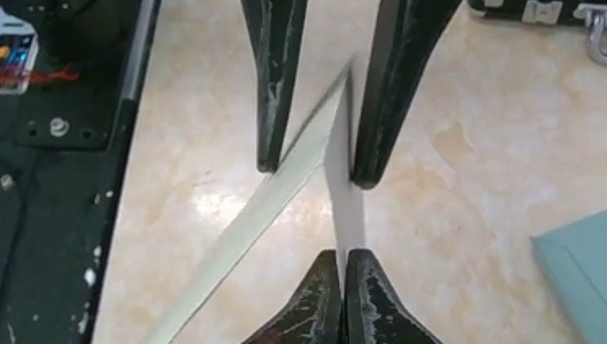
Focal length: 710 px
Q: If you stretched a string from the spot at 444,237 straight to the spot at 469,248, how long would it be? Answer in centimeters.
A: 1.9 centimeters.
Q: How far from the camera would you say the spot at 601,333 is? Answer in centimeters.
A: 45.9 centimeters.
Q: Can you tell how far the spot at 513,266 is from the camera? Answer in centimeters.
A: 48.5 centimeters.
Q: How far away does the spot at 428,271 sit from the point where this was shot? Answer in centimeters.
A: 48.7 centimeters.
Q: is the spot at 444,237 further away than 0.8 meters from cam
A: No.
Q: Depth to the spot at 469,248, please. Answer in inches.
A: 19.4 inches.
